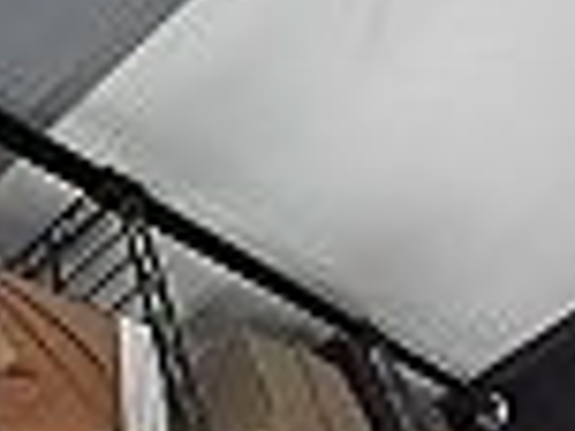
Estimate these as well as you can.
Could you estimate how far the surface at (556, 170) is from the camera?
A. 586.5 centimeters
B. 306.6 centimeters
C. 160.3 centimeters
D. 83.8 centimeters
D
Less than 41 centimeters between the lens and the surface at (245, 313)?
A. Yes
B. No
B
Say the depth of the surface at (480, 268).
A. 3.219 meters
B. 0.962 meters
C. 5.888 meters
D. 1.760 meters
B
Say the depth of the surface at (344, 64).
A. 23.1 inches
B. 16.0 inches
A
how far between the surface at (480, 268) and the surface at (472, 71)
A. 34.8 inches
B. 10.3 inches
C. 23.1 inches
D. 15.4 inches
D
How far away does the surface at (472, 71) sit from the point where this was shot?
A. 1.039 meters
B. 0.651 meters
B
